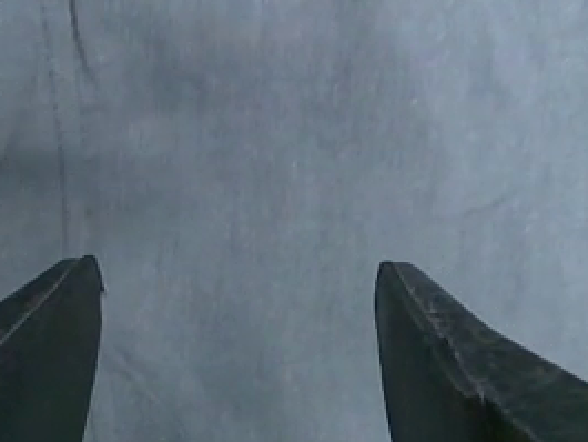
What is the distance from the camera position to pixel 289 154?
0.20 metres

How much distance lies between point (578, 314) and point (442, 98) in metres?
0.08

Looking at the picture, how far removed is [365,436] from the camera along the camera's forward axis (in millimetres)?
231

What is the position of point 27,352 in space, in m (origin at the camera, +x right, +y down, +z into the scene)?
(-0.033, 0.016, 0.108)

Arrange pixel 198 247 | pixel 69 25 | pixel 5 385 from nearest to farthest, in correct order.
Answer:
1. pixel 5 385
2. pixel 69 25
3. pixel 198 247

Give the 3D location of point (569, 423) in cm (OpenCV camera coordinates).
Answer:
(2.5, 1.8, 7.9)

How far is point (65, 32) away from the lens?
168 millimetres

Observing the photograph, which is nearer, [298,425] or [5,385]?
[5,385]

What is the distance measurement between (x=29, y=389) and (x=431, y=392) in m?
0.05

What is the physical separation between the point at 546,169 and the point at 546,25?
0.123ft

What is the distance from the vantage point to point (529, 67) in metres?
0.21

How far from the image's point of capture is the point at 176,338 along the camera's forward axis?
20.1cm

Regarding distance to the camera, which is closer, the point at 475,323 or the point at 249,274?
the point at 475,323

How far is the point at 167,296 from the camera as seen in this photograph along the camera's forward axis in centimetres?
19.7

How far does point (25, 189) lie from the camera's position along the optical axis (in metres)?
0.18

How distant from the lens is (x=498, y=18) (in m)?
0.20

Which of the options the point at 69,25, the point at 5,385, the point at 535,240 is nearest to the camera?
the point at 5,385

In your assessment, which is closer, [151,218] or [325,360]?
[151,218]

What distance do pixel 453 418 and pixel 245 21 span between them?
113mm

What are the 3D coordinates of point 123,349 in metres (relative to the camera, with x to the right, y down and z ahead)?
(-0.039, 0.029, 0.197)

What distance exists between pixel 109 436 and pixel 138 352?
0.02 metres

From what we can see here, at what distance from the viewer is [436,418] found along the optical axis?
0.332 feet

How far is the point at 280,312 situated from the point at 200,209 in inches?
1.35
